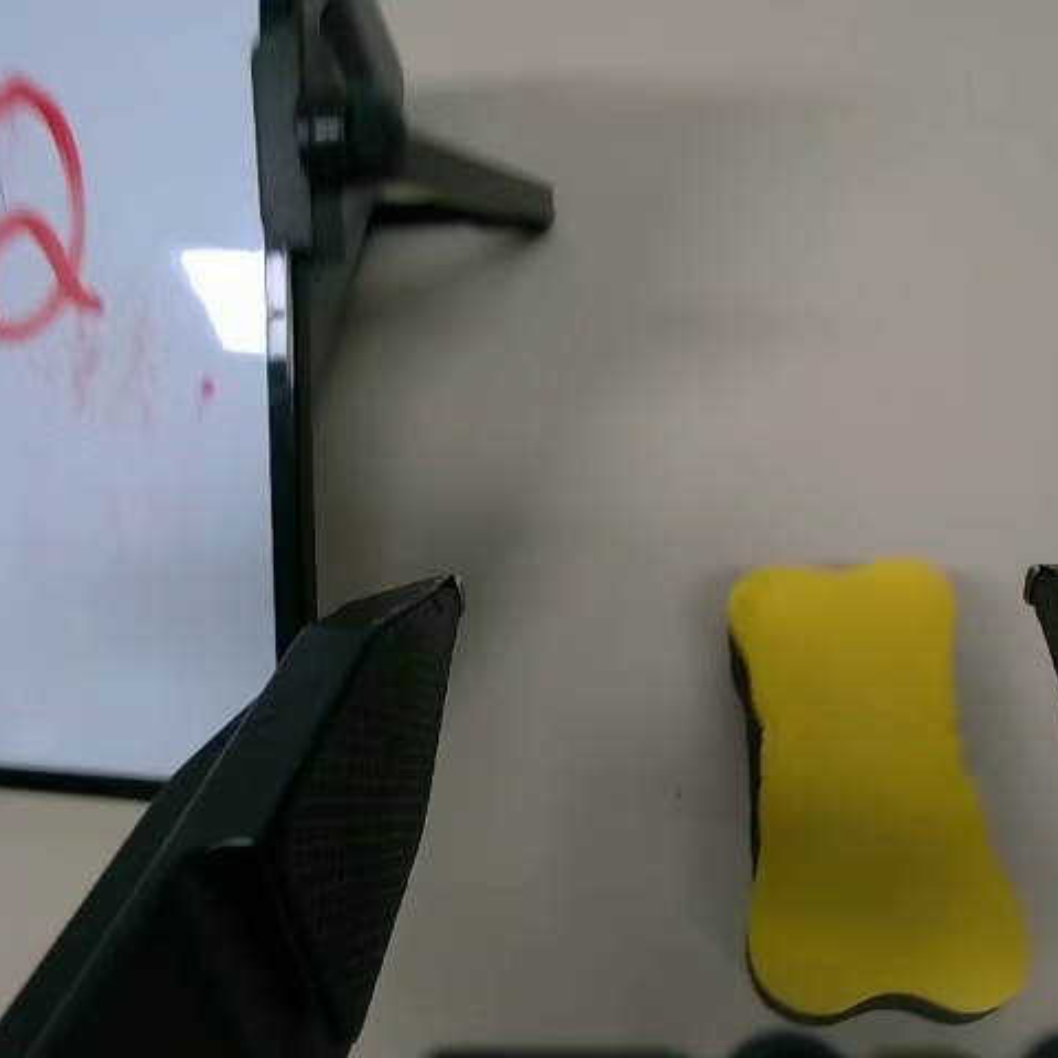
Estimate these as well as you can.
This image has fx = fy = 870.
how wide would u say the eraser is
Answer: Around 3.7 cm, I'd say.
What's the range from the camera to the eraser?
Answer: It's roughly 14.3 cm from the lens.
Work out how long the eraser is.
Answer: About 7.3 cm, I think.
